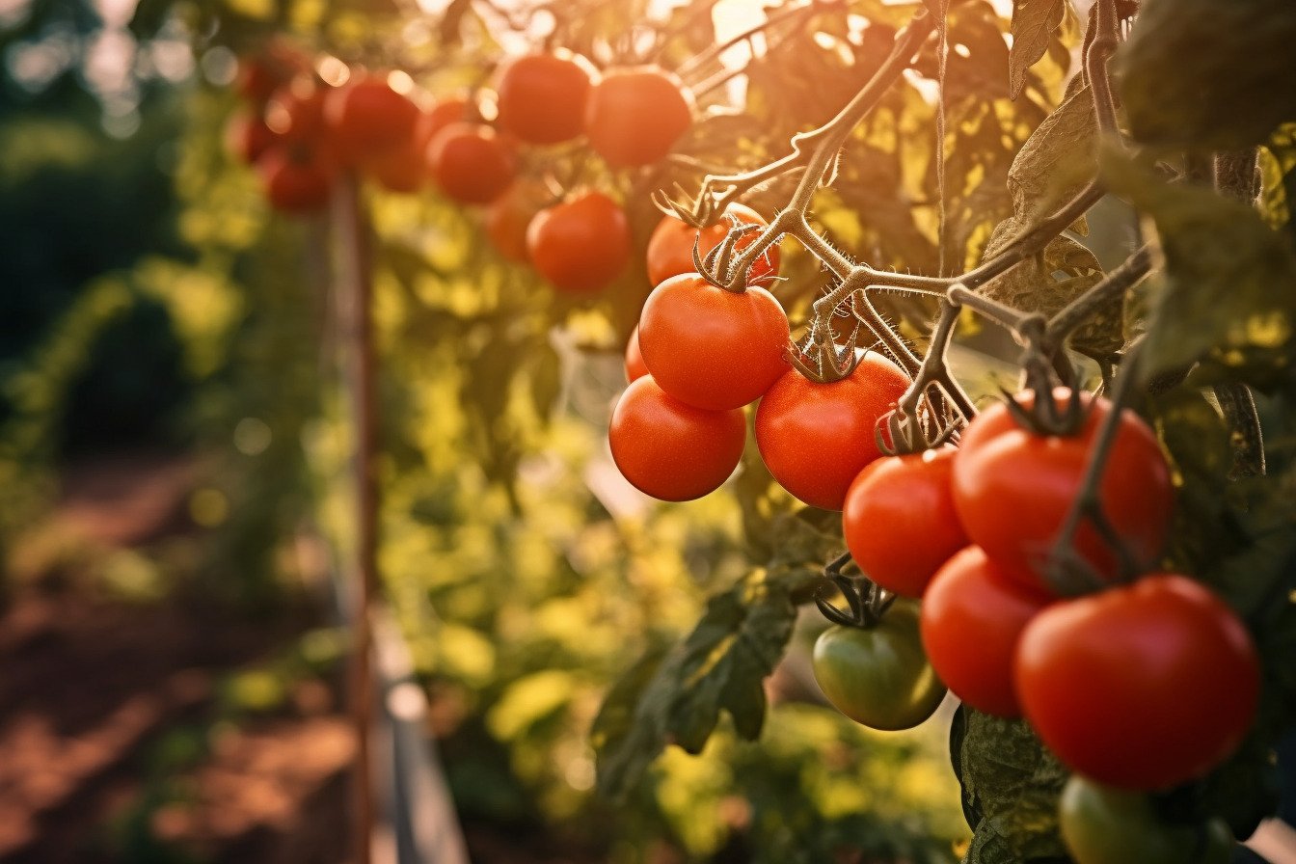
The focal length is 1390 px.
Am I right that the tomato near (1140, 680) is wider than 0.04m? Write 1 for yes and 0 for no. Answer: 1
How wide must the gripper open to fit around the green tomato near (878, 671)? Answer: About 0.05m.
